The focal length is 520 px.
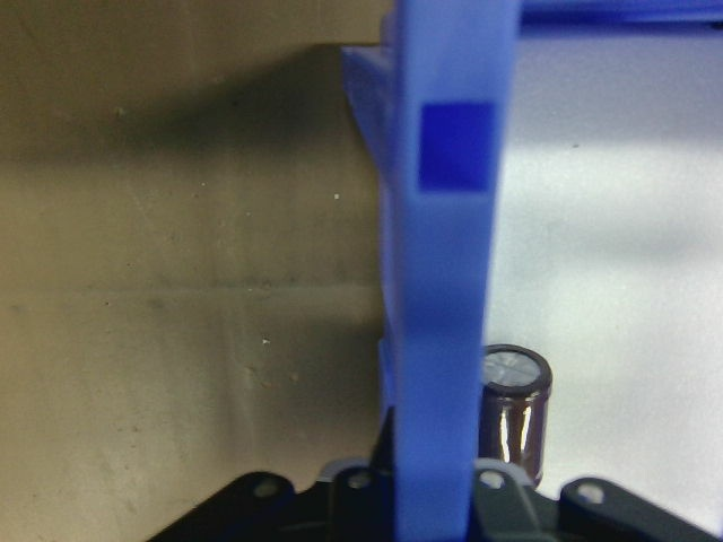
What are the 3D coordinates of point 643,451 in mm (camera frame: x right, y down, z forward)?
(139, 90, 262)

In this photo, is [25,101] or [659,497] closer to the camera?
[25,101]

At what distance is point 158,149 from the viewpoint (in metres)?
0.199

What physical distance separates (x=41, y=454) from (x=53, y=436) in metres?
0.013

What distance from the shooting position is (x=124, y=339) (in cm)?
22.8

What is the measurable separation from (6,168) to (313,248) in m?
0.119

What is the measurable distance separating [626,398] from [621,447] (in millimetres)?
30

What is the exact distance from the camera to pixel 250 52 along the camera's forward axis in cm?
18.9

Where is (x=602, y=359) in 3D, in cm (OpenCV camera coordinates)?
(10.8, 4.0, 23.8)

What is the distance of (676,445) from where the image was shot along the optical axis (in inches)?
10.34

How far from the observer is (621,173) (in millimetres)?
204

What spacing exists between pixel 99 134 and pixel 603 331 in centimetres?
22.1

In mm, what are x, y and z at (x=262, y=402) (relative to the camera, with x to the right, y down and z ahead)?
(-49, 62, 249)

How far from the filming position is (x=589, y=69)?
188 mm

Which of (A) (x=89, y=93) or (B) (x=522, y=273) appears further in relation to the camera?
(B) (x=522, y=273)

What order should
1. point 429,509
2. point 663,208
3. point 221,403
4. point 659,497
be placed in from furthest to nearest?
point 659,497, point 221,403, point 663,208, point 429,509

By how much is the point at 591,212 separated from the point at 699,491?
18.0 cm

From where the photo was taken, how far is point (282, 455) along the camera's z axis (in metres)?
0.260

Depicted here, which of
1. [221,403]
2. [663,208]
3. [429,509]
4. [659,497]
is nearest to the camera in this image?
[429,509]

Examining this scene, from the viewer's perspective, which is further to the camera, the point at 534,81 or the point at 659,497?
the point at 659,497

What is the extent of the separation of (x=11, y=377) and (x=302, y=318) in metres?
0.130

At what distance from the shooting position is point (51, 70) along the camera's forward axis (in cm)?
18.4

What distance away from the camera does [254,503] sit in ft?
0.346
